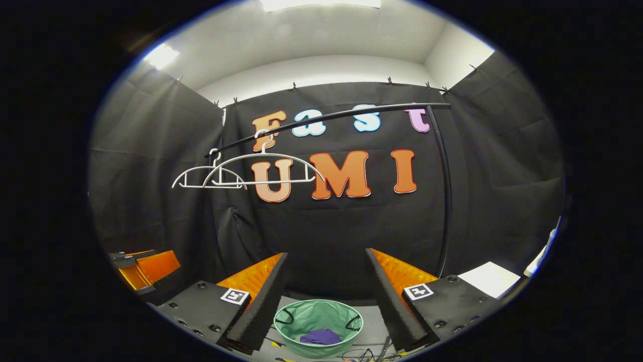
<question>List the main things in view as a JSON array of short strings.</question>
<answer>["white clothes hangers", "black rail", "colourful letters", "black curtain", "green basket", "purple cloth", "gripper fingers", "square markers", "ceiling light"]</answer>
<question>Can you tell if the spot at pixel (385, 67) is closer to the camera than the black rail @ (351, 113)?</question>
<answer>no</answer>
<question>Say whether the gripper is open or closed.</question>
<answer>It is open.</answer>
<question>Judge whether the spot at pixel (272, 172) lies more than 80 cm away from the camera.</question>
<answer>yes</answer>
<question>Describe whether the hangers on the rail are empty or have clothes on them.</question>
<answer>The hangers are empty.</answer>
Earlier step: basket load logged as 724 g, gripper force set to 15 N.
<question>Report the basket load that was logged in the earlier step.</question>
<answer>724 g</answer>
